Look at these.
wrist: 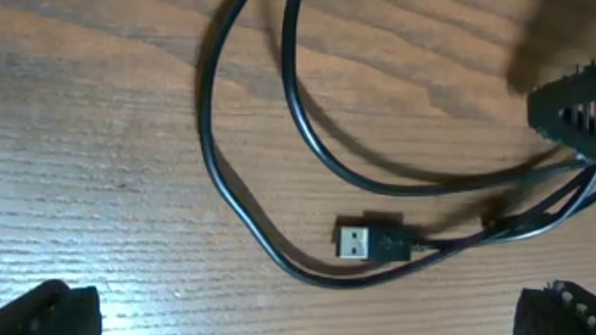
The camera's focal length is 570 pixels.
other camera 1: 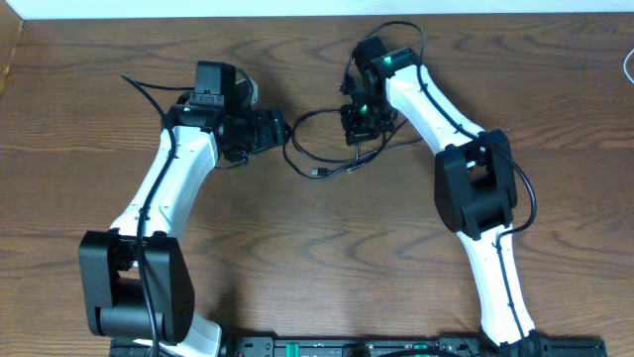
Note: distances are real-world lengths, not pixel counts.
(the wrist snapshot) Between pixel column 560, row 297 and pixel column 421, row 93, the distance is 0.152 m.
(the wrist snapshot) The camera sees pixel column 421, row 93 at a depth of 0.234 m.
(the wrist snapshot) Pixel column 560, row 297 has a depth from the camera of 0.091 m.
